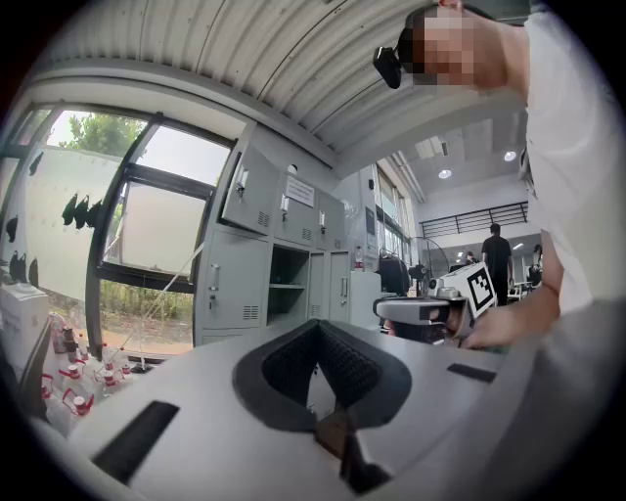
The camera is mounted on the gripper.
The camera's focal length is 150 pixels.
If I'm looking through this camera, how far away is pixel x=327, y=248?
Somewhere near 1.006 meters.
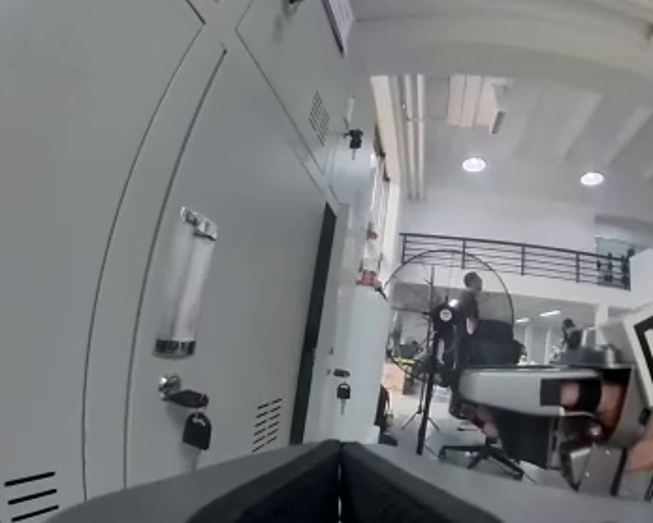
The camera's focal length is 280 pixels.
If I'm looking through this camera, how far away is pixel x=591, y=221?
Somewhere near 4.788 meters.
